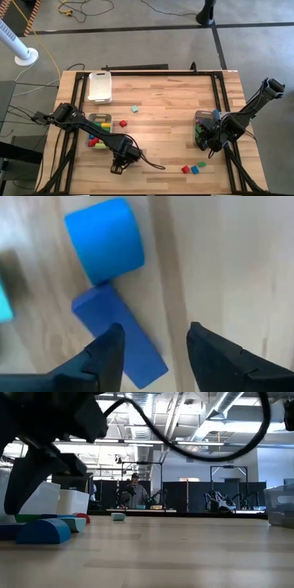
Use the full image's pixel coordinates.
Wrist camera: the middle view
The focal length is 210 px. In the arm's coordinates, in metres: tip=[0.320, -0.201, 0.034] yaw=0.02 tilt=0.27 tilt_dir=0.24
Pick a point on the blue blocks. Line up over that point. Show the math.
Blue blocks: at (104, 240)
Going straight down, the gripper lands at: (140, 314)
Error right in the image ≈ -0.022 m
Error up in the image ≈ 0.046 m
Image right, in the arm's axes = (cos(yaw), sin(yaw)) = (cos(0.02), sin(0.02)) = (1.000, 0.020)
Image up, in the arm's axes = (-sin(yaw), cos(yaw)) = (-0.020, 1.000)
Move = error right × image right + error up × image up = -0.022 × (1.000, 0.020) + 0.046 × (-0.020, 1.000) = (-0.023, 0.046) m
New position = tip + move = (0.320, -0.201) + (-0.023, 0.046) = (0.297, -0.155) m
Distance to move = √((-0.023)² + 0.046²) = 0.051 m
Lined up before the move (within 0.02 m)? 0.051 ≥ 0.02, so no
